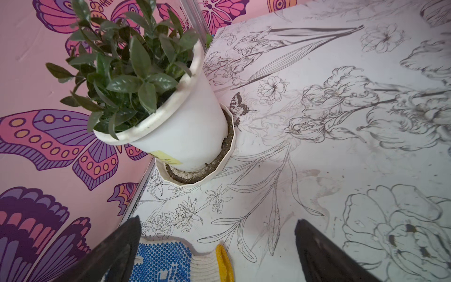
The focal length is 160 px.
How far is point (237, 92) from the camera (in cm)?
33.2
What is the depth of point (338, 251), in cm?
6.9
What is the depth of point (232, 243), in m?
0.204
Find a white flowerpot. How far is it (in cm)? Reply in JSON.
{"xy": [182, 133], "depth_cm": 19.3}
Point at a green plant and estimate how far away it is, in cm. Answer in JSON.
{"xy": [127, 77], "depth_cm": 12.2}
